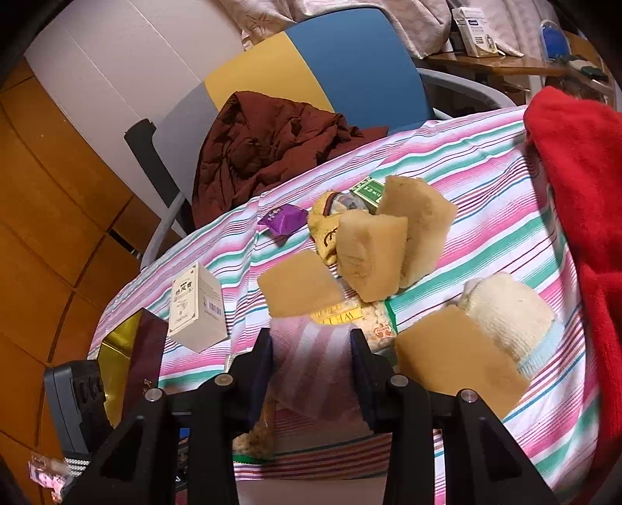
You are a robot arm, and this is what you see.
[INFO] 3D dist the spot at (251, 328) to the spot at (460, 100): 85.8 centimeters.
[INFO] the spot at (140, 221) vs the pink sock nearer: The pink sock.
